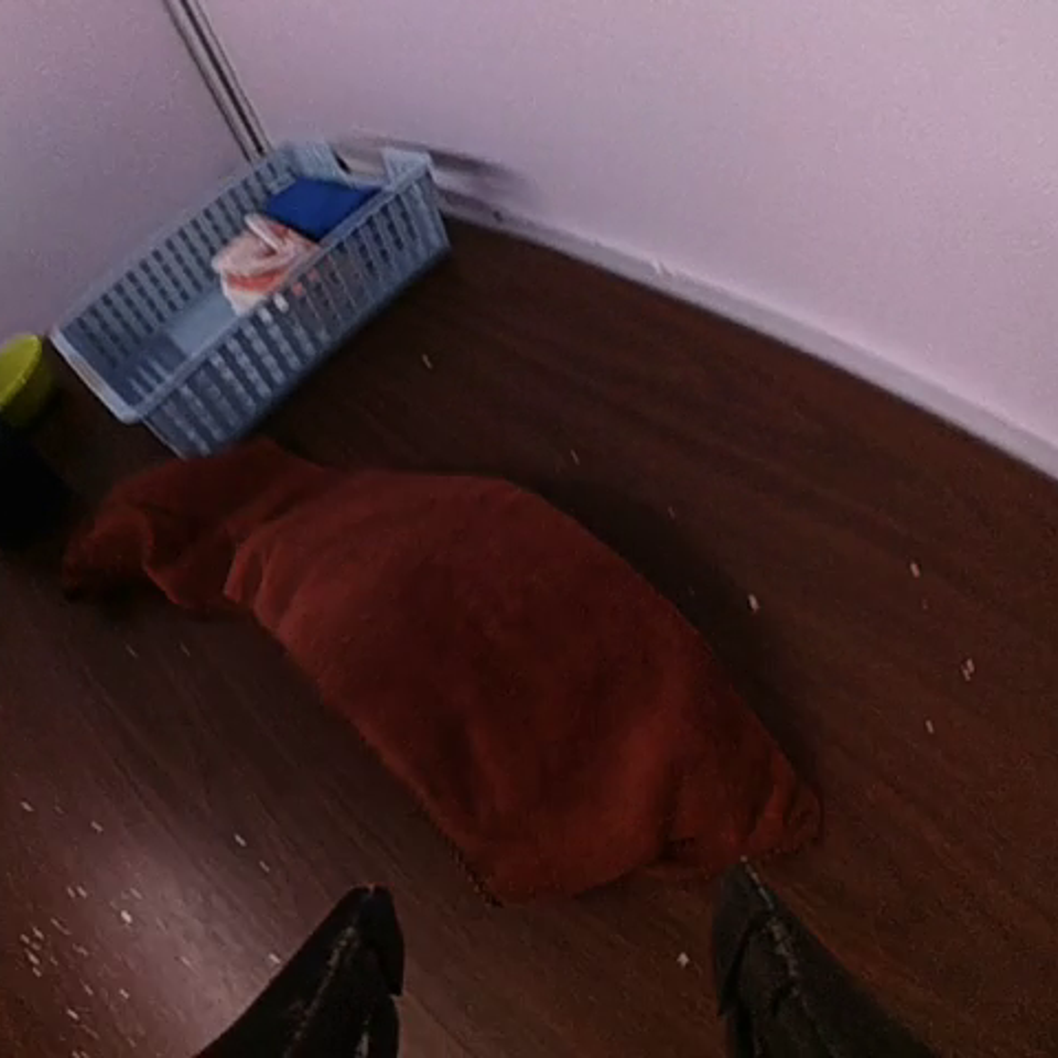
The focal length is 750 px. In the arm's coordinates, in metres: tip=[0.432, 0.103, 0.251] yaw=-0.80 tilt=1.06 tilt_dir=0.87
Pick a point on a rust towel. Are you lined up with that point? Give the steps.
Rust towel: at (567, 728)
Going straight down, the gripper lands at: (654, 972)
Error right in the image ≈ -0.025 m
Error up in the image ≈ 0.096 m
Image right, in the arm's axes = (cos(yaw), sin(yaw)) = (cos(-0.80), sin(-0.80)) = (0.697, -0.717)
Image up, in the arm's axes = (-sin(yaw), cos(yaw)) = (0.717, 0.697)
Move = error right × image right + error up × image up = -0.025 × (0.697, -0.717) + 0.096 × (0.717, 0.697) = (0.051, 0.085) m
Goal = tip + move = (0.432, 0.103) + (0.051, 0.085) = (0.483, 0.188) m
Distance to move = √(0.051² + 0.085²) = 0.099 m
Lined up (within 0.02 m)? 0.099 ≥ 0.02, so no
